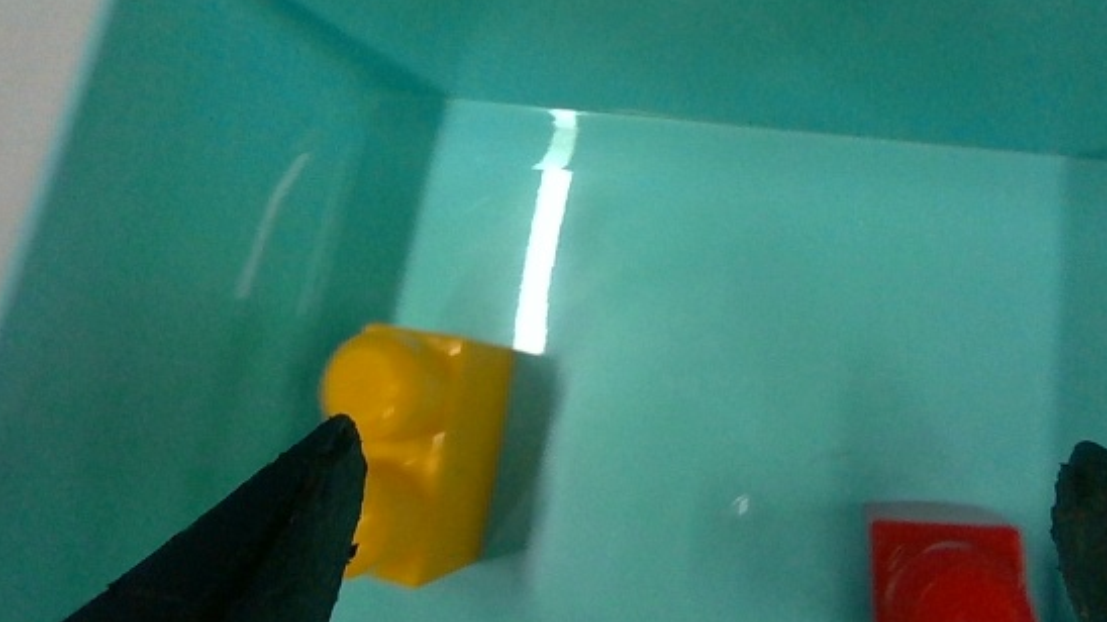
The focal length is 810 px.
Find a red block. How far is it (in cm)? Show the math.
Position in the image: (950, 598)
Opposite edges: (873, 586), (1025, 586)
Size in pixels = 1025 - 873 = 152 px
Physical size ~ 3.0 cm
Depth = focal length * physical size / size in pixels = 810 * 3.0 / 152 = 16.0 cm
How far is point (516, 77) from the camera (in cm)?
24.1
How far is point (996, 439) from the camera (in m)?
0.206
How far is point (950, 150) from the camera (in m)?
0.224
